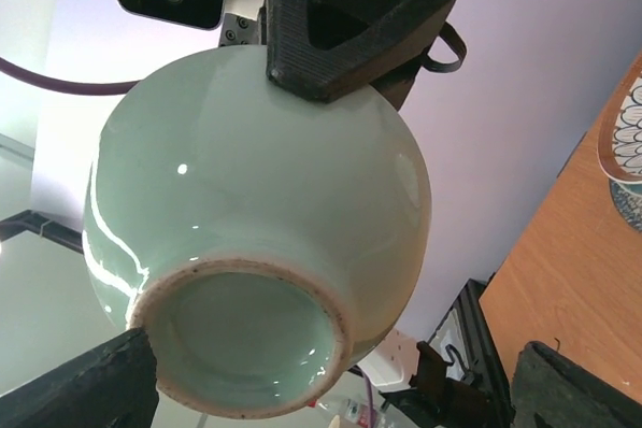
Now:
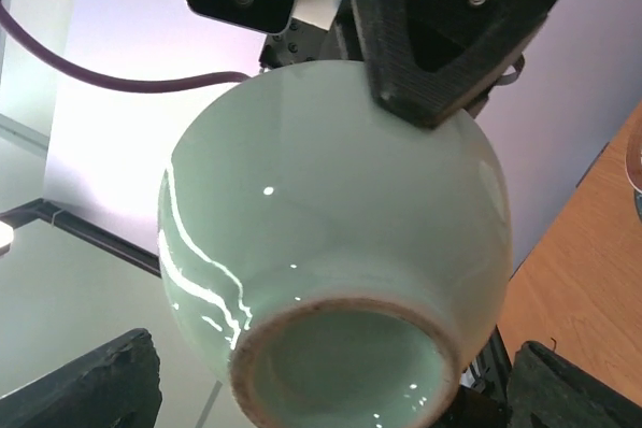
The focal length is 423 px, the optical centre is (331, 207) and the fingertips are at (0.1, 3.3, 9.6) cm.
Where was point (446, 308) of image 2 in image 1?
[343, 280]
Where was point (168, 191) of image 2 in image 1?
[91, 176]
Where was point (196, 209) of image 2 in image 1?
[109, 188]
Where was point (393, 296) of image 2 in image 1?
[286, 262]
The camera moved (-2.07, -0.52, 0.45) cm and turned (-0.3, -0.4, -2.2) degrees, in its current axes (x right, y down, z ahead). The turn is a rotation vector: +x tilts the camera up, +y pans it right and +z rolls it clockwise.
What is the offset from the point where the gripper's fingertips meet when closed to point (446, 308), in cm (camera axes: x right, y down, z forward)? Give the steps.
Match in image 1: (343, 280)
Lens distortion: small
With the camera's turn undone = (343, 280) rotated by (0.3, 0.4, 2.2) degrees = (343, 278)
Shift in x = 343 - 446 = -103 px
Pixels from centre = 343 - 331 = 12 px
Depth = (focal length · move right - pixels from centre · move ahead) / shift = (423 · (-2.07) - 12 · 0.45) / (-103) = (-875.61 - 5.4) / (-103) = -881.01 / (-103) = 8.6 cm
Right of the camera = (x - centre x) · depth / focal length = (446 - 331) · 8.6 / 423 = 2.3 cm
Down from the camera = (y - centre y) · depth / focal length = (308 - 207) · 8.6 / 423 = 2.1 cm
Offset = (right, down, depth) - fingertips = (2.3, 2.1, 8.6) - (0.1, 3.3, 9.6) = (2.2, -1.2, -1.0) cm
Is that point where the fingertips would close? maybe
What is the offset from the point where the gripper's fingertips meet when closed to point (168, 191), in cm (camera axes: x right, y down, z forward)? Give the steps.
Match in image 1: (91, 176)
Lens distortion: small
With the camera's turn undone = (91, 176) rotated by (0.3, 0.4, 2.2) degrees = (96, 165)
Shift in x = 96 - 168 = -72 px
Pixels from centre = 96 - 331 = -235 px
Depth = (focal length · move right - pixels from centre · move ahead) / shift = (423 · (-2.07) - (-235) · 0.45) / (-72) = (-875.61 - (-105.75)) / (-72) = -769.86 / (-72) = 10.7 cm
Right of the camera = (x - centre x) · depth / focal length = (168 - 331) · 10.7 / 423 = -4.1 cm
Down from the camera = (y - centre y) · depth / focal length = (191 - 207) · 10.7 / 423 = -0.4 cm
Offset = (right, down, depth) - fingertips = (-4.1, -0.4, 10.7) - (0.1, 3.3, 9.6) = (-4.2, -3.7, 1.1) cm
Is that point where the fingertips would close? no
